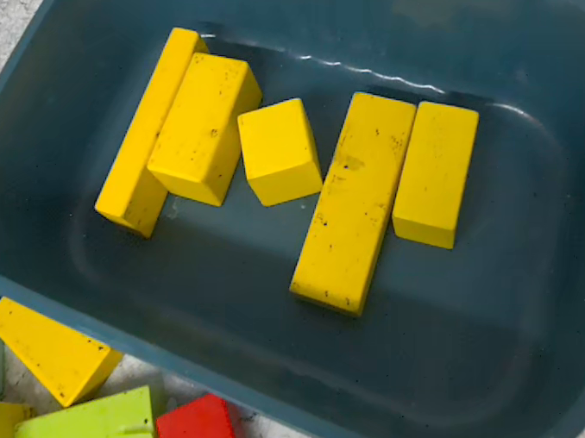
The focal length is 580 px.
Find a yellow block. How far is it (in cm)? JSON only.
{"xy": [355, 201], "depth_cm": 24.5}
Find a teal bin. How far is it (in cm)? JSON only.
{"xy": [453, 384], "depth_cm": 22.8}
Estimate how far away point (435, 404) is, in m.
0.227
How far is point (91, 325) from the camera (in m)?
0.196
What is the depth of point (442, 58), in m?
0.255
